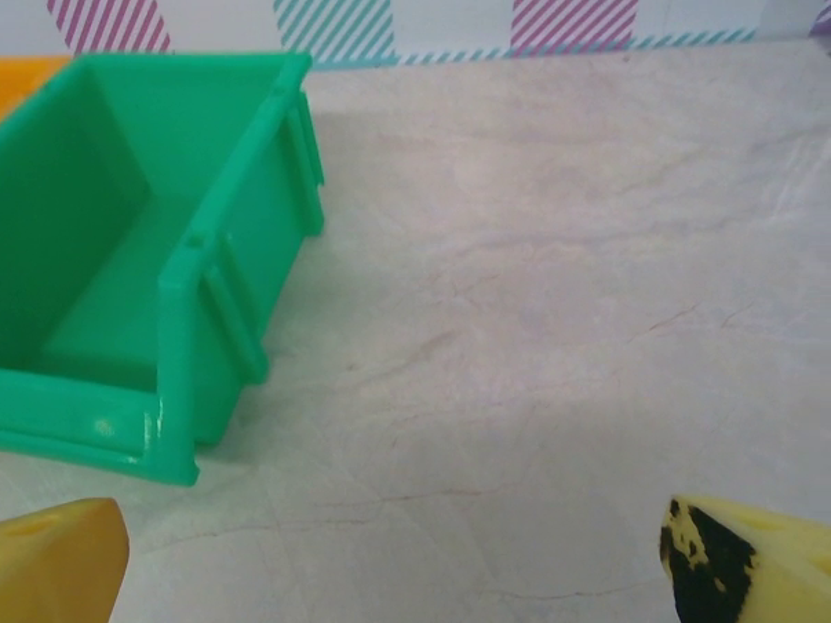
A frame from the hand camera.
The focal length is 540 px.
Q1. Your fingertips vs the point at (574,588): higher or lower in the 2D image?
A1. higher

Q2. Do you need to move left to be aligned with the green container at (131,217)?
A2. yes

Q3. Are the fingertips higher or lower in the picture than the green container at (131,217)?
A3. lower

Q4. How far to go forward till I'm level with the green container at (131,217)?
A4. around 0.220 meters

